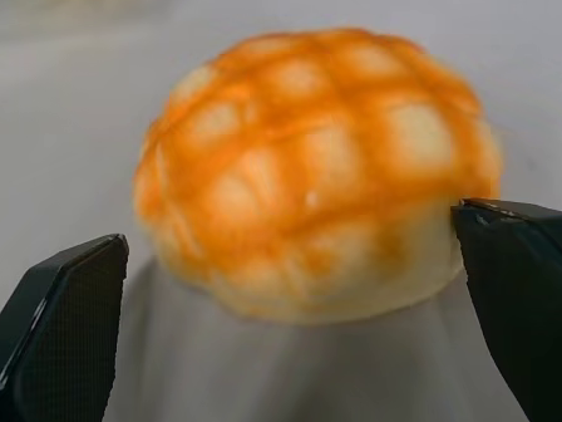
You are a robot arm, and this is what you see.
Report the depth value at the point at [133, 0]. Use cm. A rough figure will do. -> Somewhere near 21cm.
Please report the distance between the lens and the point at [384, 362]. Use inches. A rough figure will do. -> Maybe 4in.
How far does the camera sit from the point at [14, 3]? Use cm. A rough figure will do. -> That's 21cm.
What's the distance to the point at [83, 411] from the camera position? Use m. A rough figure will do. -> The camera is 0.08m from the point at [83, 411].
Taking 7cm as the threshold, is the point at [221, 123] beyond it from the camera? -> Yep
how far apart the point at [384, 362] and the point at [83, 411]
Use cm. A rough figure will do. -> ~6cm
